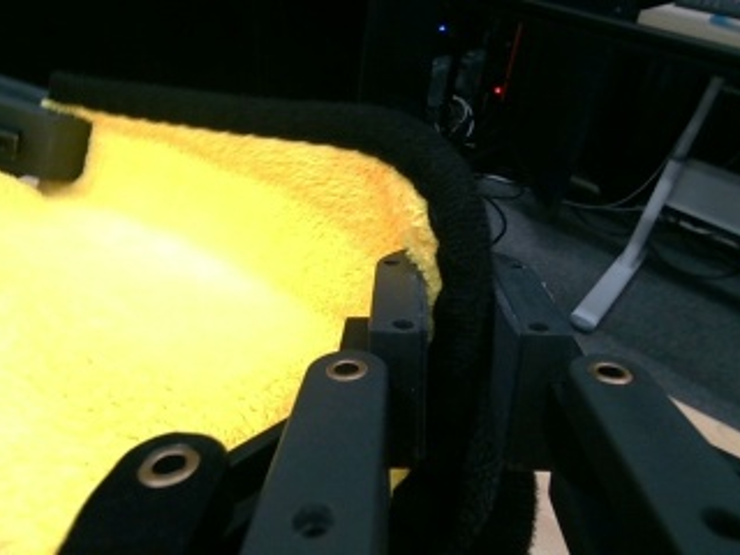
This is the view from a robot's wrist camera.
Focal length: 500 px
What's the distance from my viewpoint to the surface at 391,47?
roughly 1255 mm
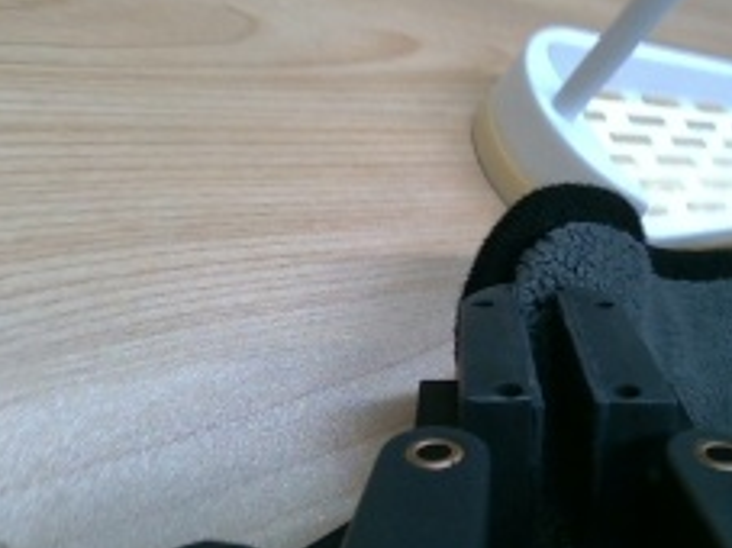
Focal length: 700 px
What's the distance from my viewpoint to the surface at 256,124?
roughly 162 mm
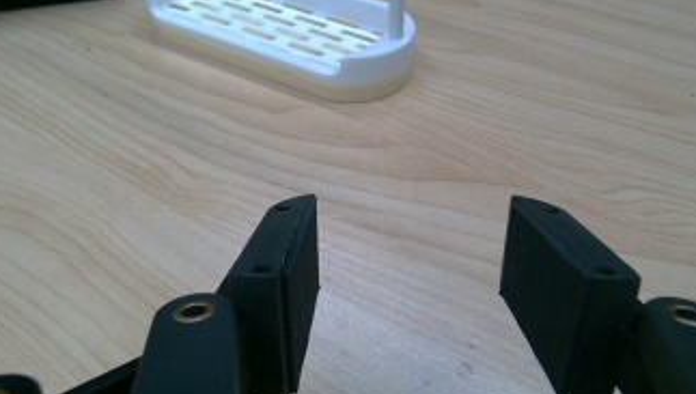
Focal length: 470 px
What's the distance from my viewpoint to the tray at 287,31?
roughly 264 mm
